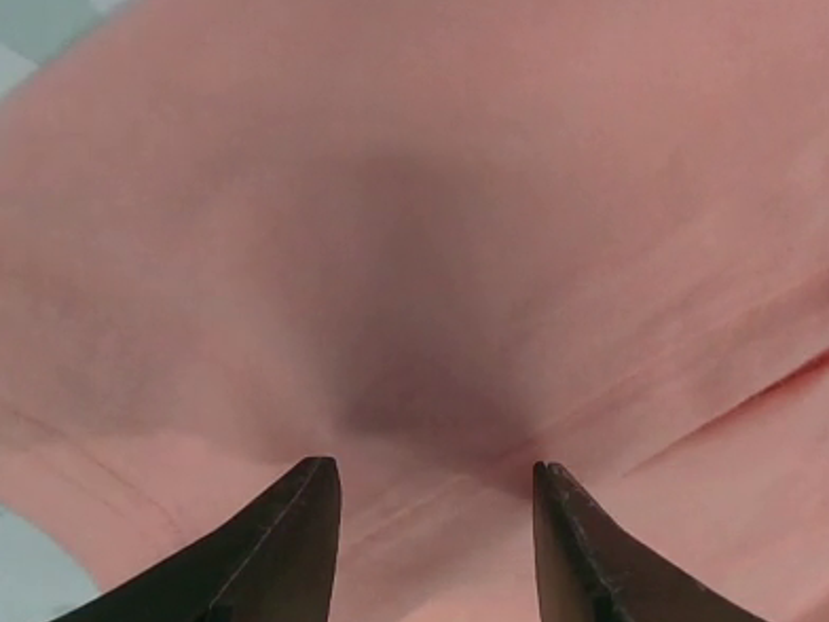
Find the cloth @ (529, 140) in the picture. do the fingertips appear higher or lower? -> lower
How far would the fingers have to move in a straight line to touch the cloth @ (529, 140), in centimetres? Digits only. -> 6.0
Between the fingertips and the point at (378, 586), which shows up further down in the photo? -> the point at (378, 586)
